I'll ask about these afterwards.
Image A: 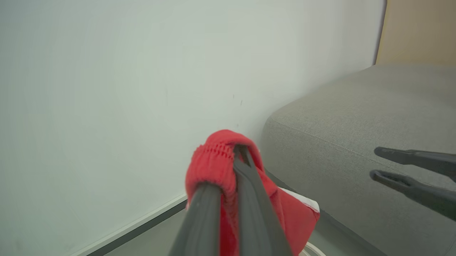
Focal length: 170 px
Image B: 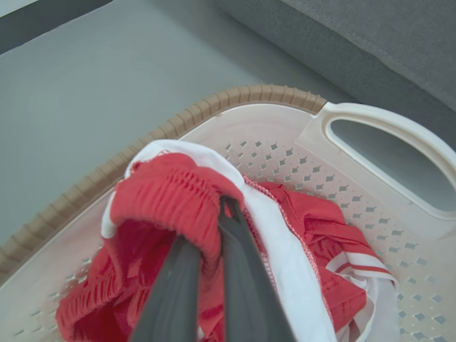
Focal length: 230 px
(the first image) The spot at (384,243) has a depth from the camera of 39.0 cm.
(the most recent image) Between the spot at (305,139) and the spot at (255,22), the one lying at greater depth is the spot at (255,22).
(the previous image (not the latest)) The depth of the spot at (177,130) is 58.8 cm.
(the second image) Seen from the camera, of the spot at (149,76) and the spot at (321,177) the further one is the spot at (149,76).
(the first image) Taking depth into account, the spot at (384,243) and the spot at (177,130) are 64.6 cm apart.
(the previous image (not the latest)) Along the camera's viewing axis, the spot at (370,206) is 39.1 cm out.
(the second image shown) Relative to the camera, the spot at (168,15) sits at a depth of 37.6 cm.
